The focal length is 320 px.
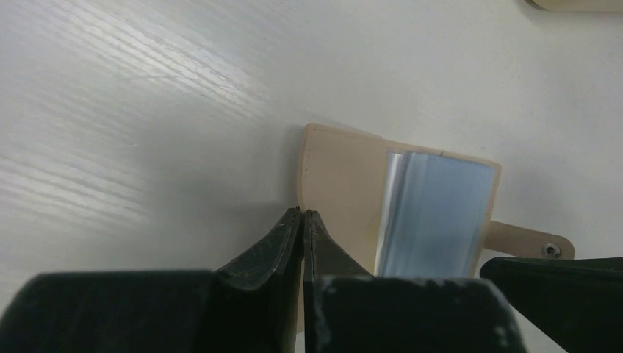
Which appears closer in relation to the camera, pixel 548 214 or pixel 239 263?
pixel 239 263

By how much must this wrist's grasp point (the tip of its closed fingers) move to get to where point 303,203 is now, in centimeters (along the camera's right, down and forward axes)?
(-0.1, -0.5, 0.8)

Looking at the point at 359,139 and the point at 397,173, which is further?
the point at 397,173

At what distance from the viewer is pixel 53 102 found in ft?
0.391

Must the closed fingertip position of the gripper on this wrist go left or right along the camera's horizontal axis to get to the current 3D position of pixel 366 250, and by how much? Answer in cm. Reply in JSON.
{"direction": "right", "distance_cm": 3.4}

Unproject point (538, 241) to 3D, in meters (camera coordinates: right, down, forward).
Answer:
(0.148, 0.041, 0.209)

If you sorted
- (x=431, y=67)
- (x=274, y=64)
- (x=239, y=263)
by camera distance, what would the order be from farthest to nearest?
1. (x=431, y=67)
2. (x=274, y=64)
3. (x=239, y=263)

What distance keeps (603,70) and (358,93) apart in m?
0.230

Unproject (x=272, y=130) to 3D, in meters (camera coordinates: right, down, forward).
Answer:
(-0.021, -0.024, 0.155)

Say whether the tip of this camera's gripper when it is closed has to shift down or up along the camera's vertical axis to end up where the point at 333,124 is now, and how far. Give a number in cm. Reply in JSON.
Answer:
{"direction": "up", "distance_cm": 4.6}

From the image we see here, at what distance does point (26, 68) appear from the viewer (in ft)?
0.375

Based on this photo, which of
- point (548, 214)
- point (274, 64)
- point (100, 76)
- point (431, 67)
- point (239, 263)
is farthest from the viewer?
point (548, 214)

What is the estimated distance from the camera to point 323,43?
0.515 feet

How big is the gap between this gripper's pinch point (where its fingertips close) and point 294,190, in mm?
20

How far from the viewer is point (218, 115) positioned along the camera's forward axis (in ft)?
0.471

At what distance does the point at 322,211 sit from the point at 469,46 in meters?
0.137

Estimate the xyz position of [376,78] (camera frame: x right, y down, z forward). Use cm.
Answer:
(3.3, -5.5, 17.3)

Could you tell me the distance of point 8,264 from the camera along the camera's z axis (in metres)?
0.123

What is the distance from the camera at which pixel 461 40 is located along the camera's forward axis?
0.191 m

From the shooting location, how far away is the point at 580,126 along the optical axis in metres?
0.257

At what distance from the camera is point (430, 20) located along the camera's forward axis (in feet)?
0.590

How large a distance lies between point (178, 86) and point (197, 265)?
8.3 cm

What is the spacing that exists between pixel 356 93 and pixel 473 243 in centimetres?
14.5

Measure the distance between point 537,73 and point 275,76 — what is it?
0.633ft

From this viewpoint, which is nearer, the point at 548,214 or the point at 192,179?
the point at 192,179

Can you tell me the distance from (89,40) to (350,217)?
0.455ft

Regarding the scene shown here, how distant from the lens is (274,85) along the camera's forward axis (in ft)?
0.496
